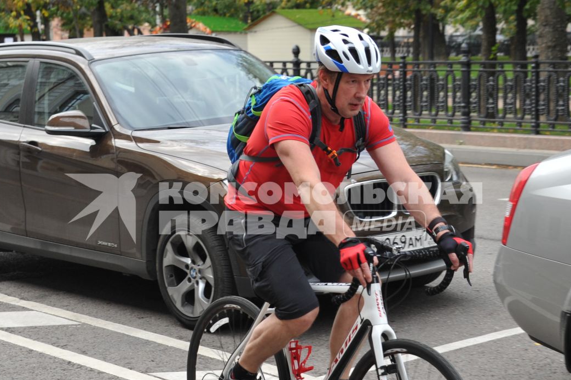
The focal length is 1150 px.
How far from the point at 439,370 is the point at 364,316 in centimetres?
38

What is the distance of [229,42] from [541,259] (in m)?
4.57

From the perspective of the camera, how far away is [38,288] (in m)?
8.79

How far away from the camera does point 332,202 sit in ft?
13.5

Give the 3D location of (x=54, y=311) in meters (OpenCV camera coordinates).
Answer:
(-1.62, 0.85, 8.02)

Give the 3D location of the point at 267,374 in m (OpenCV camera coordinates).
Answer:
(-0.07, 0.74, 4.59)

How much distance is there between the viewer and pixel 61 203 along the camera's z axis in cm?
795

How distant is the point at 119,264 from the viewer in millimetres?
7562

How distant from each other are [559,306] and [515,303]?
336mm

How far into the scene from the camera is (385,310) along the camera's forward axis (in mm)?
4205

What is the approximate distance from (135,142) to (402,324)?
209 cm

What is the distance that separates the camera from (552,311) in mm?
5299

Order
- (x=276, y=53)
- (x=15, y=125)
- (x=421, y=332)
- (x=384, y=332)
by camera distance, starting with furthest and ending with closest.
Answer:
1. (x=276, y=53)
2. (x=15, y=125)
3. (x=421, y=332)
4. (x=384, y=332)

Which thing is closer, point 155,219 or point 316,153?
point 316,153

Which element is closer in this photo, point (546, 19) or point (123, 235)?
point (123, 235)

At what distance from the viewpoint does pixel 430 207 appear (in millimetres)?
4166

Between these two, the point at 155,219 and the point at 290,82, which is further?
the point at 155,219

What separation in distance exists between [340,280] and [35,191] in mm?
4234

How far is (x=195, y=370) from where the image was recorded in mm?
4894

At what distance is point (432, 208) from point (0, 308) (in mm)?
4784

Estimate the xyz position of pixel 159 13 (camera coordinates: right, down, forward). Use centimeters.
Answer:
(-508, -706, 4613)

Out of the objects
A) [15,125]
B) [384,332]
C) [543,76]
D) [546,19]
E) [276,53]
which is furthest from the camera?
[276,53]

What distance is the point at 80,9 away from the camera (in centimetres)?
3118
